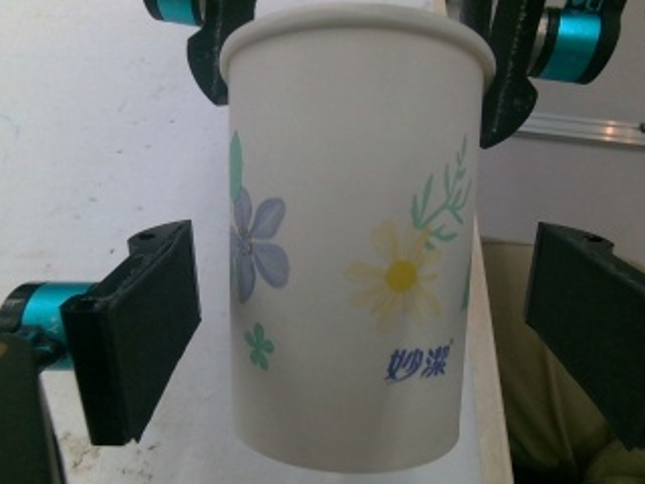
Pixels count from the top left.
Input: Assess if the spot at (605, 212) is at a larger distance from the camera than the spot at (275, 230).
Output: yes
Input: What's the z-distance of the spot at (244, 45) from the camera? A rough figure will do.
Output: 72 millimetres
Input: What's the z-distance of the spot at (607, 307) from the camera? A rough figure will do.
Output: 81 millimetres
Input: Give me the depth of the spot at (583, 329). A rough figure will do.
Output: 87 millimetres
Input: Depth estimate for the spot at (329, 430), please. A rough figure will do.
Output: 72 millimetres
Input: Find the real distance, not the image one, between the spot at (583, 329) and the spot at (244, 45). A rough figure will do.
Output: 84 millimetres
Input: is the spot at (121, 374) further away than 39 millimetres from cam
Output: yes
